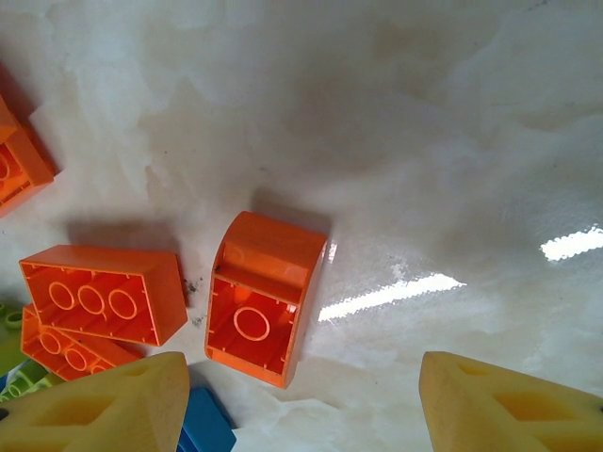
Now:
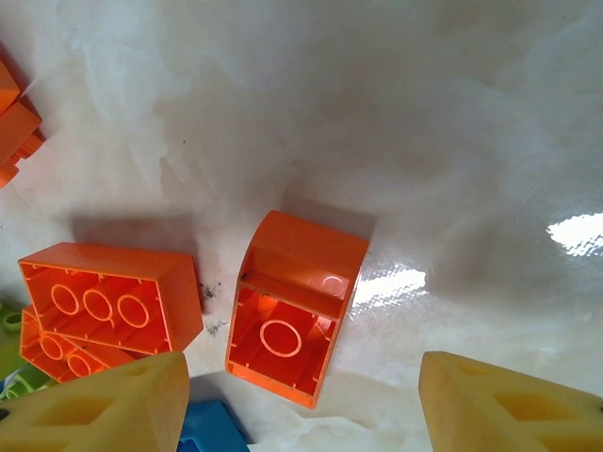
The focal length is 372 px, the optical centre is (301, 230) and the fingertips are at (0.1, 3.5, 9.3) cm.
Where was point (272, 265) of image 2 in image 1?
[242, 258]
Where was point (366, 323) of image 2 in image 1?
[330, 310]
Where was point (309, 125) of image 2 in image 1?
[272, 136]
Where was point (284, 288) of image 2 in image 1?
[252, 279]
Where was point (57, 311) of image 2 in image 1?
[55, 306]
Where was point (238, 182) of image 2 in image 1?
[214, 187]
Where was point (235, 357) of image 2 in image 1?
[213, 342]
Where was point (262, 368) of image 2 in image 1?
[237, 352]
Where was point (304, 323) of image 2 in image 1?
[271, 309]
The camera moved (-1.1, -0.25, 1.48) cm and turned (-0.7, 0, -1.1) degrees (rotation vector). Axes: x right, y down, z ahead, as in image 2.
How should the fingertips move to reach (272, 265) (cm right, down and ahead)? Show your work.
Same point in image 1: (242, 258)
Lens distortion: small
With the camera's turn undone = (242, 258) rotated by (0.7, 0, 1.1) degrees = (242, 252)
Parallax in x = 242 - 272 = -30 px
Pixels from centre = 242 - 301 = -59 px
Depth = (focal length * move right - pixels from centre * move ahead) / parallax = (372 * (-1.1) - (-59) * 1.48) / (-30) = (-409.2 - (-87.32)) / (-30) = -321.88 / (-30) = 10.7 cm
Right of the camera = (x - centre x) * depth / focal length = (272 - 301) * 10.7 / 372 = -0.8 cm
Down from the camera = (y - centre y) * depth / focal length = (265 - 230) * 10.7 / 372 = 1.0 cm
Offset = (right, down, depth) - fingertips = (-0.8, 1.0, 10.7) - (0.1, 3.5, 9.3) = (-0.9, -2.5, 1.4) cm
Between the fingers? no
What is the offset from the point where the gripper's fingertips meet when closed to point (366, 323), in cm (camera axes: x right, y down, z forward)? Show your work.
Same point in image 1: (330, 310)
Lens distortion: small
With the camera's turn undone = (330, 310) rotated by (0.7, 0, 1.1) degrees = (328, 306)
Parallax in x = 328 - 366 = -38 px
Pixels from centre = 328 - 301 = 27 px
Depth = (focal length * move right - pixels from centre * move ahead) / parallax = (372 * (-1.1) - 27 * 1.48) / (-38) = (-409.2 - 39.96) / (-38) = -449.16 / (-38) = 11.8 cm
Right of the camera = (x - centre x) * depth / focal length = (366 - 301) * 11.8 / 372 = 2.1 cm
Down from the camera = (y - centre y) * depth / focal length = (323 - 230) * 11.8 / 372 = 3.0 cm
Offset = (right, down, depth) - fingertips = (2.1, 3.0, 11.8) - (0.1, 3.5, 9.3) = (2.0, -0.5, 2.5) cm
Between the fingers? no
